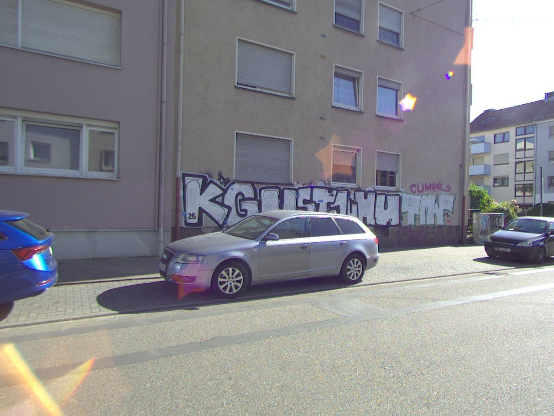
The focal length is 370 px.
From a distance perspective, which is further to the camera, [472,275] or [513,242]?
[513,242]

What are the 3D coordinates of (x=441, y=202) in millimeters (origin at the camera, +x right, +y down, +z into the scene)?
(7196, -250, 16001)

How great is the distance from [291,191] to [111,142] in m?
5.58

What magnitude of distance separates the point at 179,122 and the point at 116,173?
2161 mm

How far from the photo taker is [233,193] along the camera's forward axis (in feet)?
37.0

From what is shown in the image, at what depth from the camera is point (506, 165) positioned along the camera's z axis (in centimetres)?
4662

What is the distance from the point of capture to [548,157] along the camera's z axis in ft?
139

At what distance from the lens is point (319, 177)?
12746mm

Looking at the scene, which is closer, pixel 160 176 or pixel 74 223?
pixel 74 223

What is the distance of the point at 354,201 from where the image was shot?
13.6 metres

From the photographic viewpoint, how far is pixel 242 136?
11.4 meters

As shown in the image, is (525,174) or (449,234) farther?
(525,174)

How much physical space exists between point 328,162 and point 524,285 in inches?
372

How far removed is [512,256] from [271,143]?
8.89m

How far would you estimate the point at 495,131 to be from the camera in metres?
48.3

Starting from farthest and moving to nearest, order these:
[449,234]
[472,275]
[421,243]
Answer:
[449,234]
[421,243]
[472,275]

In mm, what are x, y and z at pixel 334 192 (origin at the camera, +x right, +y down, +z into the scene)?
(2038, -524, 12939)

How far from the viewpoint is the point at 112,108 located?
9.48 m

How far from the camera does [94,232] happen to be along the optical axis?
935cm

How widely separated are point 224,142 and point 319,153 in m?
3.51

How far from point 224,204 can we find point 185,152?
6.06 feet

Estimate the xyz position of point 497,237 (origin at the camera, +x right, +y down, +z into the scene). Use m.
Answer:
(7.29, 0.95, 12.01)

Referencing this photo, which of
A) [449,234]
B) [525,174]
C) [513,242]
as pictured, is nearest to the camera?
[513,242]
